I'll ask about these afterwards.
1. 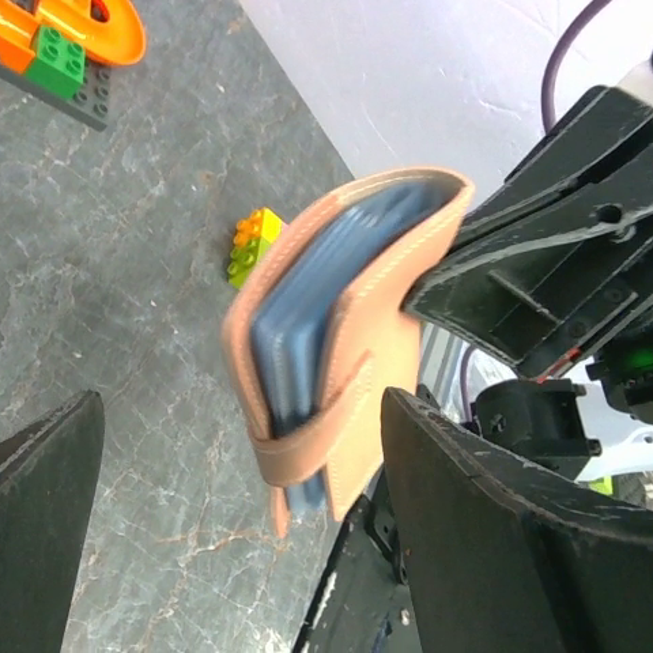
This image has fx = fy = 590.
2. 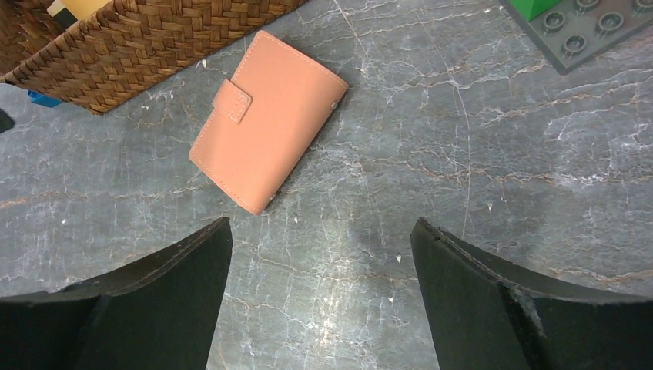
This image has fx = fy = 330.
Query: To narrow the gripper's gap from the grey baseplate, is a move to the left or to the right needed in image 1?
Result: Left.
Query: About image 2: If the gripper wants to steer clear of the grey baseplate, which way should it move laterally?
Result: Left.
